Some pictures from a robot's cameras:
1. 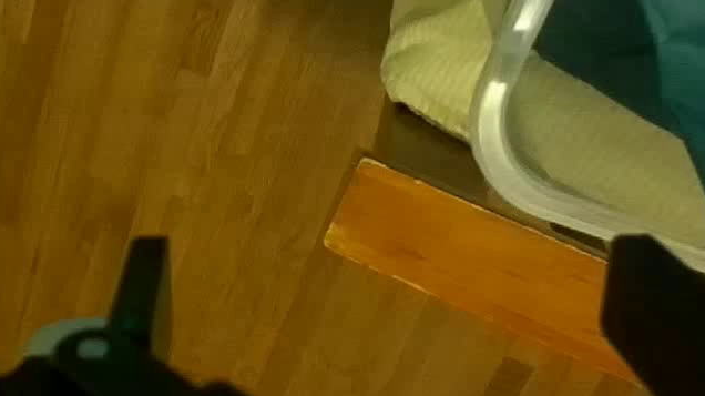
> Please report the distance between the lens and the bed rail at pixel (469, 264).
510mm
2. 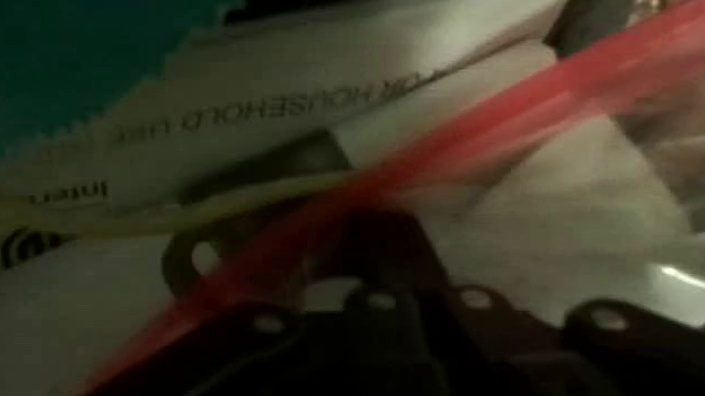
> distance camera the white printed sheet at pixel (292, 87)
157mm
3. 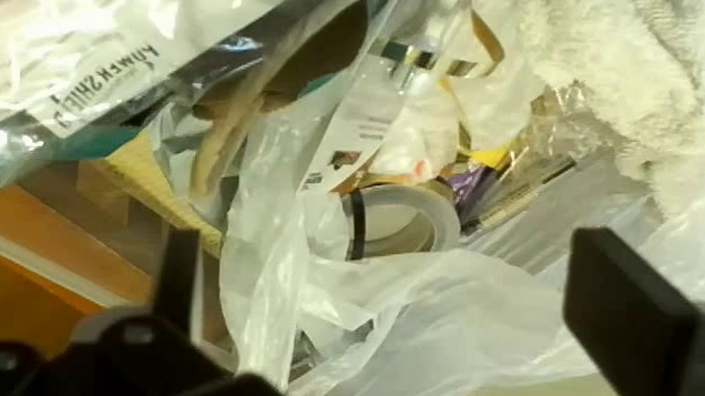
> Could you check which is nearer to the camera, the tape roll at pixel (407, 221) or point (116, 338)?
point (116, 338)
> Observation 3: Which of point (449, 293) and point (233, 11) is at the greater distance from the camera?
point (449, 293)
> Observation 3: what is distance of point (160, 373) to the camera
108mm
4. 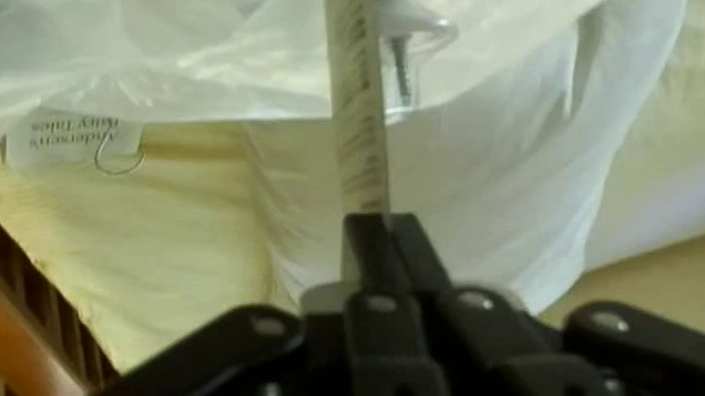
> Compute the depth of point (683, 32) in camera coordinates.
896mm
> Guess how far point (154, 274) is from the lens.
917mm
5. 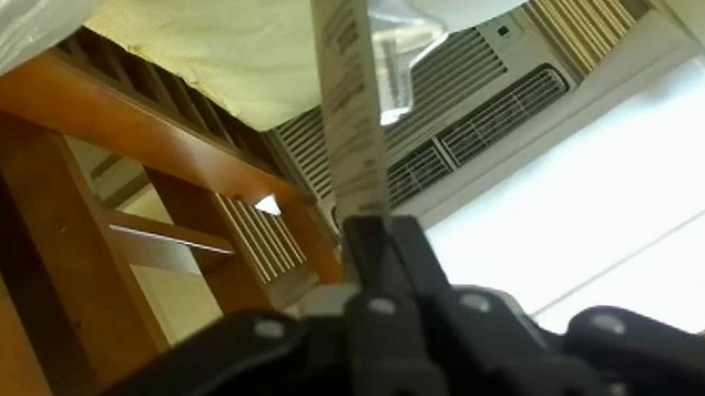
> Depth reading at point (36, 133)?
726mm
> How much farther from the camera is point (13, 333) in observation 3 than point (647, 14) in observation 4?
1291mm
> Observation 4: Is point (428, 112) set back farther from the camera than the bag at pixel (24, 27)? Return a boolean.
true
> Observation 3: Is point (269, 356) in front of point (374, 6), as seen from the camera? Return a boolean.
false
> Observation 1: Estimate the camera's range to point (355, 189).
502mm
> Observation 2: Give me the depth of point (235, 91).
154mm
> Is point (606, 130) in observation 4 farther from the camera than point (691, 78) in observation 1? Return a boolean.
true
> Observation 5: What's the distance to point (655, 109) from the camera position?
1382mm
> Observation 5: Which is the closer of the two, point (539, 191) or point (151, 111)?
point (151, 111)
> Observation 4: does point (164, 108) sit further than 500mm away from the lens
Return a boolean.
false
